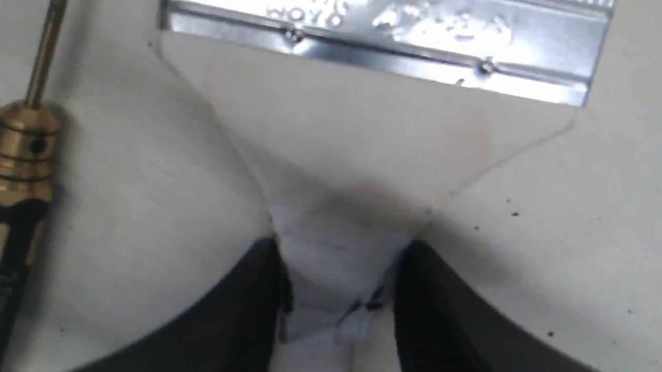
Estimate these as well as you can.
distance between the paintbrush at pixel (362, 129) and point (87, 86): 6.0 cm
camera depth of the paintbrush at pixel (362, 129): 10.1 cm
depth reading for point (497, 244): 11.2 cm
